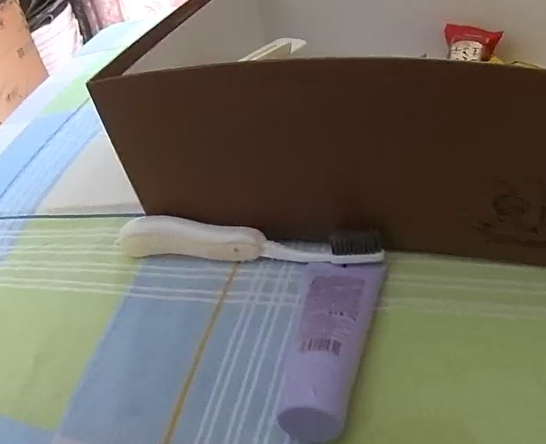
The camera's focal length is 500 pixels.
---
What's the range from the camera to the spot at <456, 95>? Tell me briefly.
0.205 meters.
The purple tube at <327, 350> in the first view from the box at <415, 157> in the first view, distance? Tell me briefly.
It comes to 0.100 meters.
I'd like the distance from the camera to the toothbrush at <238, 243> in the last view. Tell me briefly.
I'd estimate 0.301 meters.
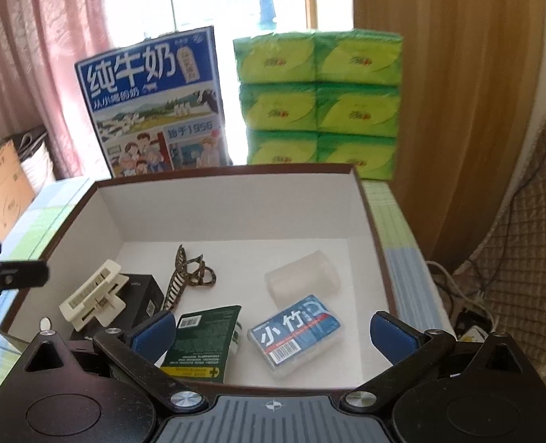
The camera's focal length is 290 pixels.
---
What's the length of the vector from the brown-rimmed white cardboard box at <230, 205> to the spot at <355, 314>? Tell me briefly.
approx 0.198 meters
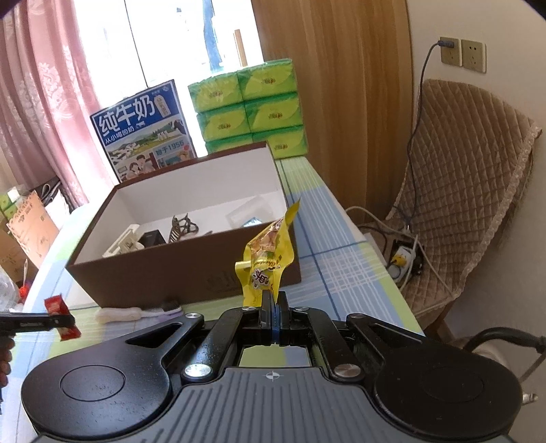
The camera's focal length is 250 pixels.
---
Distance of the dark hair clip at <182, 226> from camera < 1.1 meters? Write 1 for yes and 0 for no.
1
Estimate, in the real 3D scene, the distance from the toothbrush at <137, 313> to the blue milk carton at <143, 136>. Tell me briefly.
Around 0.426 meters.
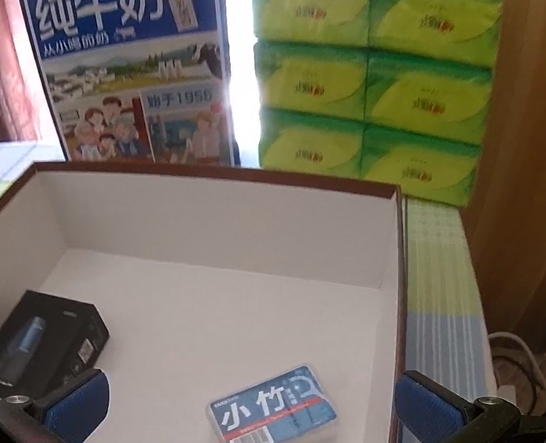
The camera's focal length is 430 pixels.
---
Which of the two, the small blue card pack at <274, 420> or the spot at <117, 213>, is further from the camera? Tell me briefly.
The spot at <117, 213> is the farther one.
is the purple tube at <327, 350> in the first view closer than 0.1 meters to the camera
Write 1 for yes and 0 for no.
0
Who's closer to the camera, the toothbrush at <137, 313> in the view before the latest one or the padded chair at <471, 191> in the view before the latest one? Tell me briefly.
the toothbrush
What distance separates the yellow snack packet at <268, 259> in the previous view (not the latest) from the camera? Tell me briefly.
Somewhere near 0.132 meters.
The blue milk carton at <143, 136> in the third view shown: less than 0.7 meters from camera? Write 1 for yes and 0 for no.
1
